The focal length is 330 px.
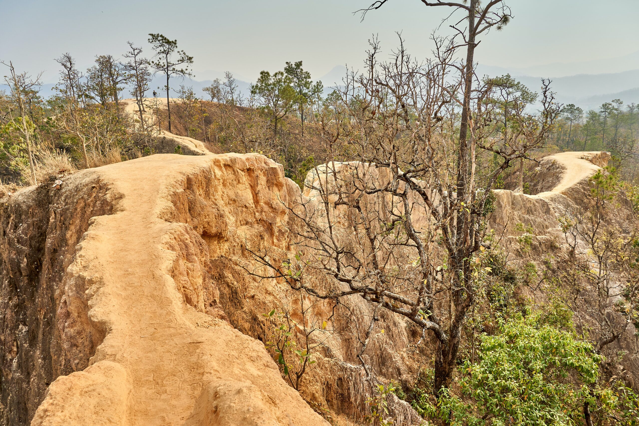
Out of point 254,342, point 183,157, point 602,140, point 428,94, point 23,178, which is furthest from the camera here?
point 602,140

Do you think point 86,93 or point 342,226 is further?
point 86,93

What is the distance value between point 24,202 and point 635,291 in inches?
787

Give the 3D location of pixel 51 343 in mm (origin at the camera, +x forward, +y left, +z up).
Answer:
(5785, 4653, -2261)

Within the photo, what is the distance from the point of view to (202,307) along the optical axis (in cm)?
539

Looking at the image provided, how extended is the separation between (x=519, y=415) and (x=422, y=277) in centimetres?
288

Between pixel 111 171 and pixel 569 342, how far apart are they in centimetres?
1029

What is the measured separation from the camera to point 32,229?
7.92 meters

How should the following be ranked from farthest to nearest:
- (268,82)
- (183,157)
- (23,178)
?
(268,82) > (23,178) > (183,157)

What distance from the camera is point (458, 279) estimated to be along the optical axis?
8148mm

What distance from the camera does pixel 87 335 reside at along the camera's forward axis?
4.39 m

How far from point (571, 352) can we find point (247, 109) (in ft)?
149

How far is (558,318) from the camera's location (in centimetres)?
1243

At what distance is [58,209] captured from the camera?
7500 millimetres

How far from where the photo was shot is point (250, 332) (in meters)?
7.30

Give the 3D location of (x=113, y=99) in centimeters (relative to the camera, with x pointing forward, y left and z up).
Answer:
(3184, 1967, 1084)

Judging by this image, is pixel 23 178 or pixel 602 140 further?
pixel 602 140

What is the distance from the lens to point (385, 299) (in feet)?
42.5

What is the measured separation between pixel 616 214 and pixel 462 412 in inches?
989

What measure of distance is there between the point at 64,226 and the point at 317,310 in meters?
7.12

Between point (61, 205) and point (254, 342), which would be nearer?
point (254, 342)

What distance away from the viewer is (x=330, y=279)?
11.3 m

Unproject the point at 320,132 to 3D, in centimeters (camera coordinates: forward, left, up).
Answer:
(889, -4, 215)
